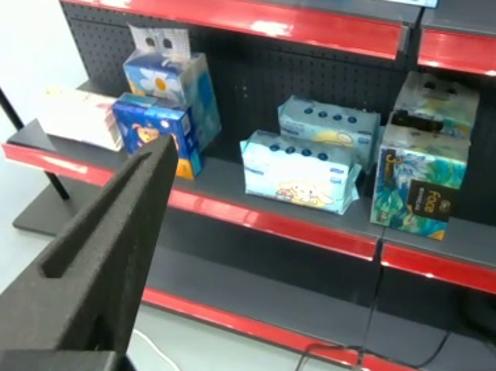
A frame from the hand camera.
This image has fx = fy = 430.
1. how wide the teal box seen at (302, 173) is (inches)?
About 4.6 in.
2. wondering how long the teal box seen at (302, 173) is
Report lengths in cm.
About 20.6 cm.
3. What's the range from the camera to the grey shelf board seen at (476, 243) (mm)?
About 760 mm.
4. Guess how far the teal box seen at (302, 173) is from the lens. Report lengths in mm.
About 764 mm.
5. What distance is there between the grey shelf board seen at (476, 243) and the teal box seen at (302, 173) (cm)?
About 33.4 cm.
